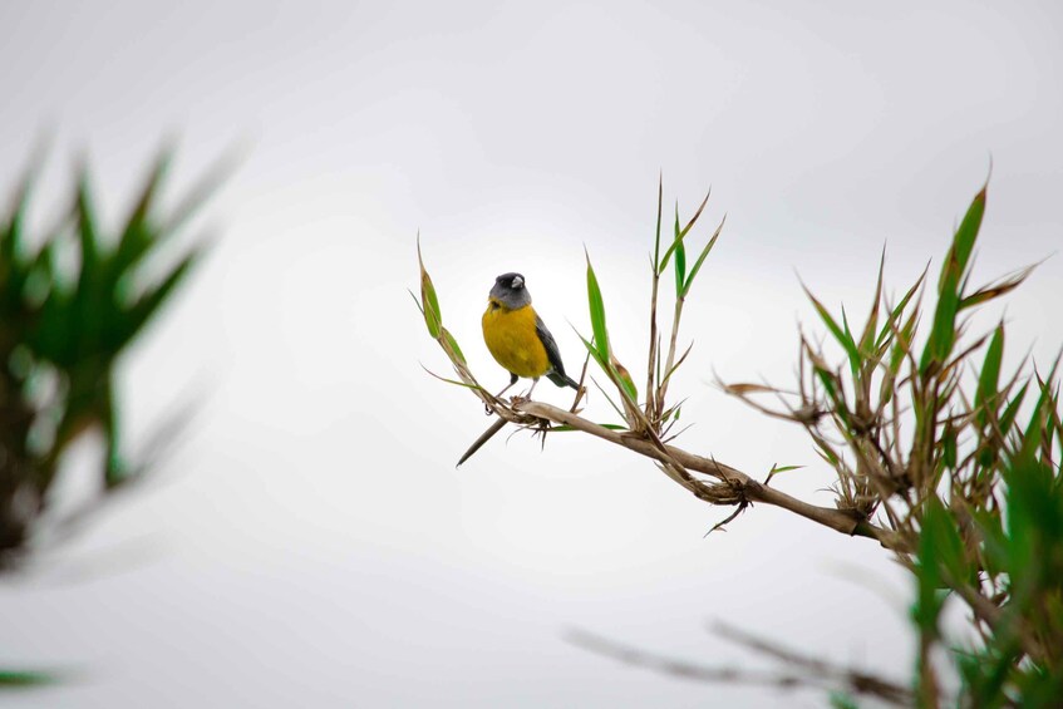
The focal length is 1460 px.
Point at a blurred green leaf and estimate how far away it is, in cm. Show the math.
Pixel: (989, 379)
Endpoints: (982, 427), (1002, 323)
Apparent span = √((1002 - 982)² + (427 - 323)²) = 106 px
Real span ≈ 7.9 cm
Depth = focal length × real span / apparent span = 1460 × 7.9 / 106 = 108.8 cm
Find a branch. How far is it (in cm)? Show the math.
Pixel: (721, 473)
Endpoints: (517, 402), (897, 545)
Apparent span = √((897 - 517)² + (545 - 402)²) = 406 px
Real span ≈ 28.9 cm
Depth = focal length × real span / apparent span = 1460 × 28.9 / 406 = 103.9 cm
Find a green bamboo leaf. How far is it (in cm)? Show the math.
Pixel: (953, 286)
Endpoints: (925, 373), (983, 187)
Apparent span = √((983 - 925)² + (373 - 187)²) = 195 px
Real span ≈ 13.4 cm
Depth = focal length × real span / apparent span = 1460 × 13.4 / 195 = 100.3 cm
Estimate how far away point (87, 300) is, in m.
0.805
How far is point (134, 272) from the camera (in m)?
0.815
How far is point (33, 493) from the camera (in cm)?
79.5
